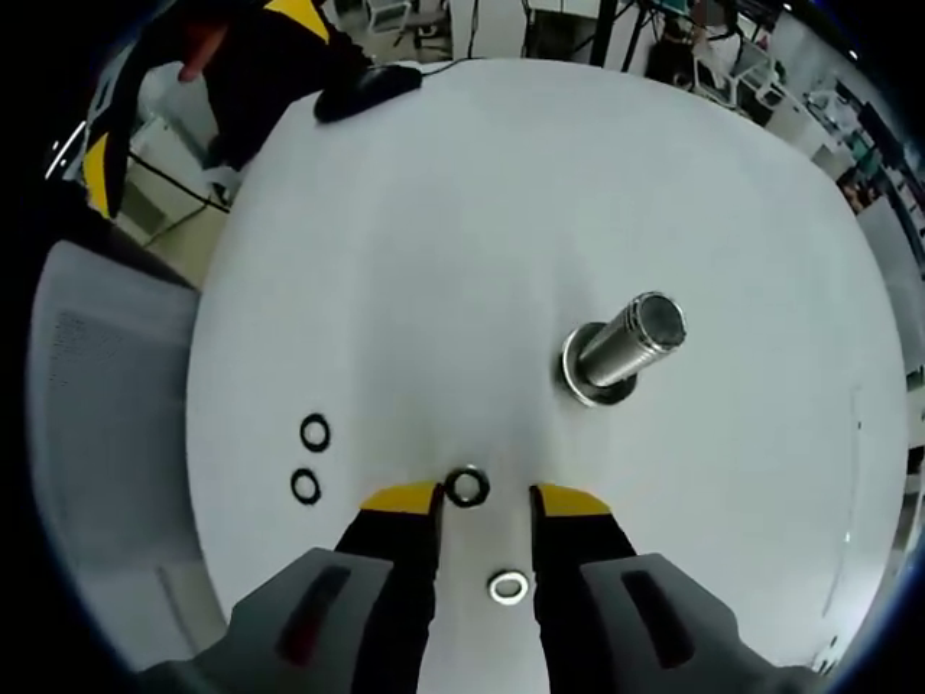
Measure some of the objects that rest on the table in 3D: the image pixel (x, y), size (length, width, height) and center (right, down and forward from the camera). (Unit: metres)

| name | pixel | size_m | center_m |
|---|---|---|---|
| metal bolt | [600, 363] | [0.033, 0.024, 0.066] | [0.052, 0.004, 0.101] |

